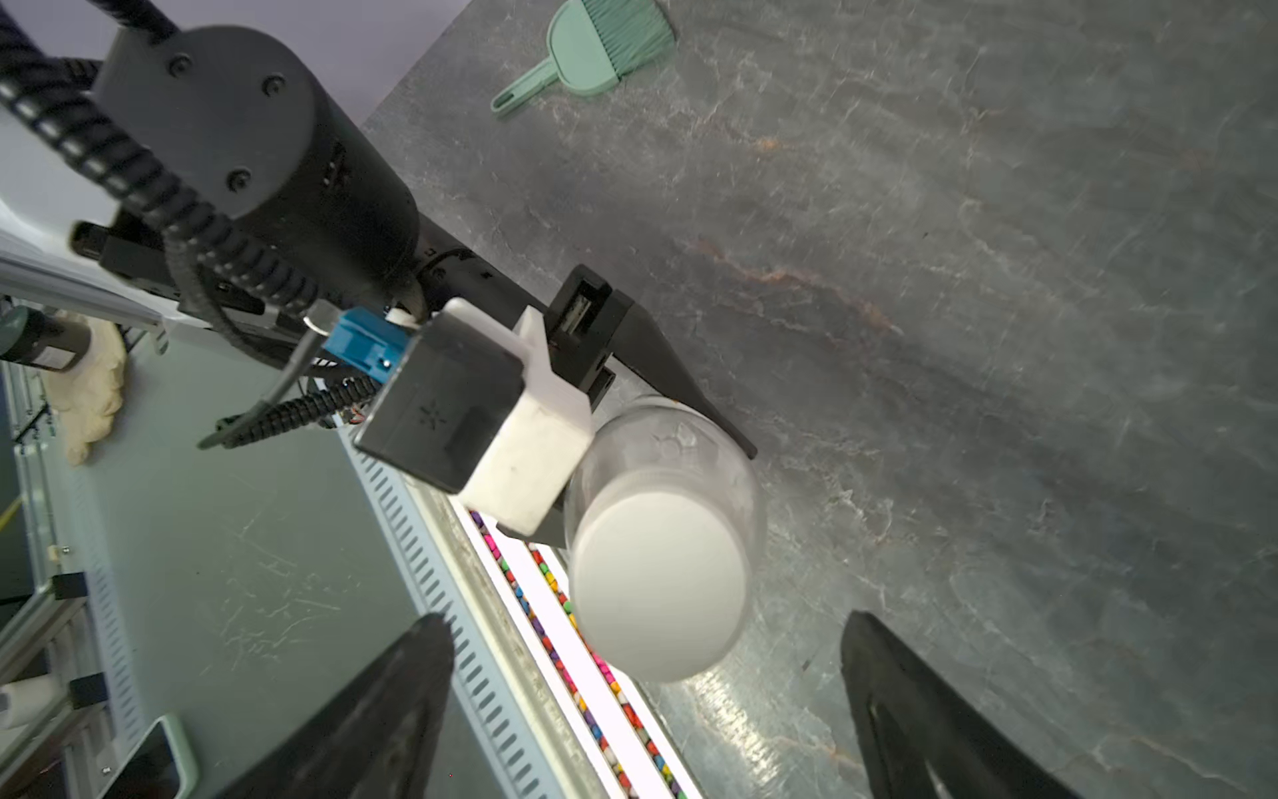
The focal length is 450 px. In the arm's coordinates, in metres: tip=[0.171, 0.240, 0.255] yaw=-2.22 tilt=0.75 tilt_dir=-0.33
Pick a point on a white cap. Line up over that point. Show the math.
White cap: at (659, 572)
Spot straight below the gripper: (645, 644)
Gap right in the picture ≈ 0.004 m
Gap up in the picture ≈ 0.014 m
Picture right, in the arm's axes = (cos(yaw), sin(yaw)) = (cos(-2.22), sin(-2.22)) = (-0.605, -0.797)
Picture up, in the arm's axes = (-sin(yaw), cos(yaw)) = (0.797, -0.605)
Move = gap right × picture right + gap up × picture up = 0.004 × (-0.605, -0.797) + 0.014 × (0.797, -0.605) = (0.009, -0.012) m
New position = tip + move = (0.171, 0.240) + (0.009, -0.012) = (0.180, 0.228) m
Distance to move = √(0.009² + (-0.012)²) = 0.015 m
Lined up already (within 0.02 m)? 0.015 < 0.02, so yes
